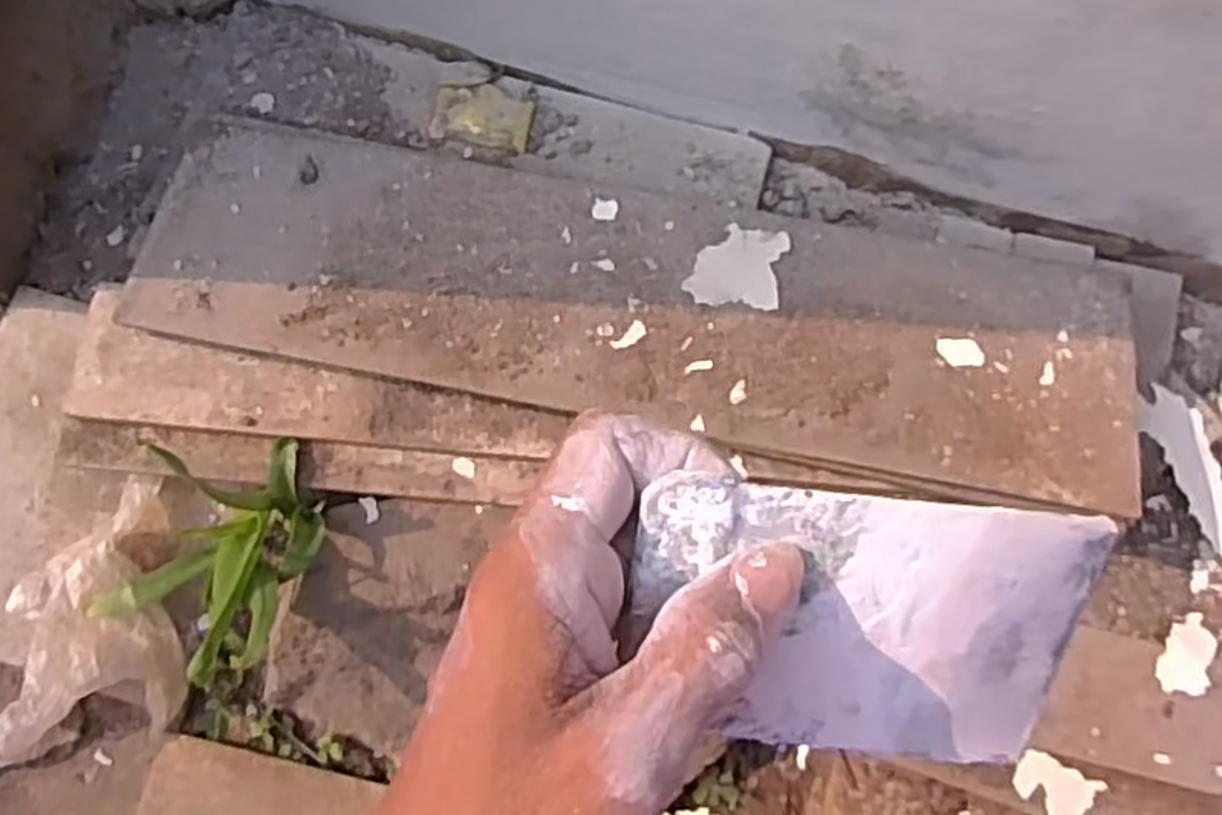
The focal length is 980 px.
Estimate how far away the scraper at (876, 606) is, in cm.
23.5
